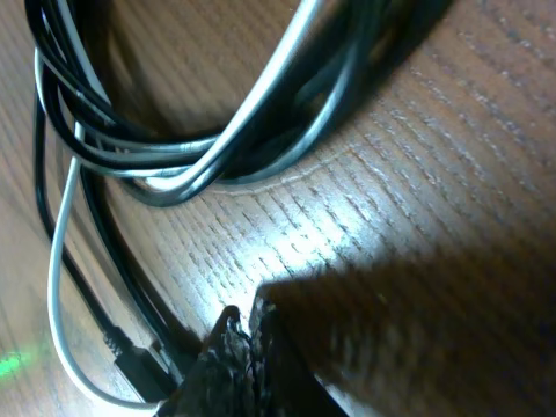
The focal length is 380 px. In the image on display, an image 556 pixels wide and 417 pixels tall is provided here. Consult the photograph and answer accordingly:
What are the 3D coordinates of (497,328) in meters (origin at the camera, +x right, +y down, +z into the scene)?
(0.040, 0.022, 0.072)

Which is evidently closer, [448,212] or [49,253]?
[448,212]

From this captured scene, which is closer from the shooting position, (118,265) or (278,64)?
(278,64)

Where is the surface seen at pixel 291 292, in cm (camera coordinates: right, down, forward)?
(0.3, 2.0, 9.2)

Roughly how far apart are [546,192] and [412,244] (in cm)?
2.3

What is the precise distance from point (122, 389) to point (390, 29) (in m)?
0.142

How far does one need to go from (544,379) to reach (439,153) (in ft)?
0.142

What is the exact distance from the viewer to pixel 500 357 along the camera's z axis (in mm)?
73

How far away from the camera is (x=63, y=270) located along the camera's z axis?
14.1 cm

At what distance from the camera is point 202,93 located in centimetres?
9.7

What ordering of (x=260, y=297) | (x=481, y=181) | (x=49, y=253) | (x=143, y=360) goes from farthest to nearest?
(x=49, y=253)
(x=143, y=360)
(x=260, y=297)
(x=481, y=181)

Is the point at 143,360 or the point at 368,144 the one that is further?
the point at 143,360

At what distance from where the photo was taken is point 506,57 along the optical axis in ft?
0.216

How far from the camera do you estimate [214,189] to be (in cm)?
9.9

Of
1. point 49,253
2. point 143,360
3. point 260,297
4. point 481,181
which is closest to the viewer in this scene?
point 481,181

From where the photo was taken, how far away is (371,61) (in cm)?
7.6

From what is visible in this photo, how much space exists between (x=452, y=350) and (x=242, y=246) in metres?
0.051

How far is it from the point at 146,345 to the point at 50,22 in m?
0.108

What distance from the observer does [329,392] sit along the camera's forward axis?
9.1cm

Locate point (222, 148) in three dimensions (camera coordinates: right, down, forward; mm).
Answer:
(-13, -14, 89)

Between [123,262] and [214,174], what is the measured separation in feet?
0.173

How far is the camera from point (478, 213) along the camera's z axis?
71mm

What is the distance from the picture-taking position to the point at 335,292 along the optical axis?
87 mm
